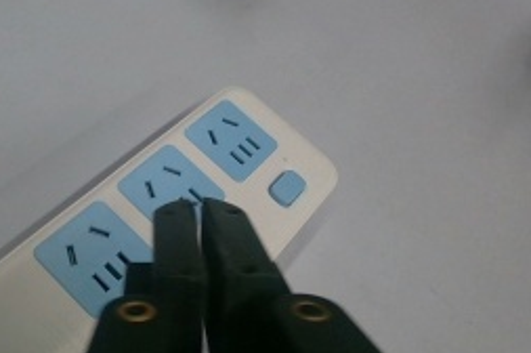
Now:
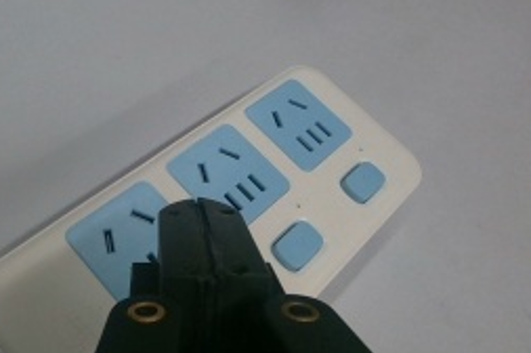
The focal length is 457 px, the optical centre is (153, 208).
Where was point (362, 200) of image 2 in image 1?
[286, 204]
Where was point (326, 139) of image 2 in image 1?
[255, 152]
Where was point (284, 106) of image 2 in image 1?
[218, 124]
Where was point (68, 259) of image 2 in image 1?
[37, 272]
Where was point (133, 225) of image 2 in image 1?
[91, 240]
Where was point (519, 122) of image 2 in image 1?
[427, 122]
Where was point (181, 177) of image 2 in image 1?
[131, 195]
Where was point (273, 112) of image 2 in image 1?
[209, 131]
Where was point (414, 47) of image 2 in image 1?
[337, 58]
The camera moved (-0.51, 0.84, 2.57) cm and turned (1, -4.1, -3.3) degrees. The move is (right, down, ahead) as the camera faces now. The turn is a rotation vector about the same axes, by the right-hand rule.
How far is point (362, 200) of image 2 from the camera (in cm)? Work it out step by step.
Match in image 1: (286, 204)
Lens distortion: small
With the camera's turn undone = (286, 204) rotated by (-1, 4.1, 3.3) degrees = (322, 221)
Parallax in x = 322 − 362 = -40 px
Pixels from centre = 322 − 153 = 169 px
Depth = (focal length × move right − pixels from centre × move ahead) ÷ parallax = (457 × (-0.51) − 169 × 2.57) ÷ (-40) = (-233.07 − 434.33) ÷ (-40) = -667.4 ÷ (-40) = 16.7 cm
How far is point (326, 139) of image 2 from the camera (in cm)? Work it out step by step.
Match in image 1: (255, 152)
Lens distortion: small
With the camera's turn undone = (255, 152) rotated by (-1, 4.1, 3.3) degrees = (293, 166)
Parallax in x = 293 − 326 = -33 px
Pixels from centre = 293 − 153 = 140 px
Depth = (focal length × move right − pixels from centre × move ahead) ÷ parallax = (457 × (-0.51) − 140 × 2.57) ÷ (-33) = (-233.07 − 359.8) ÷ (-33) = -592.87 ÷ (-33) = 18.0 cm
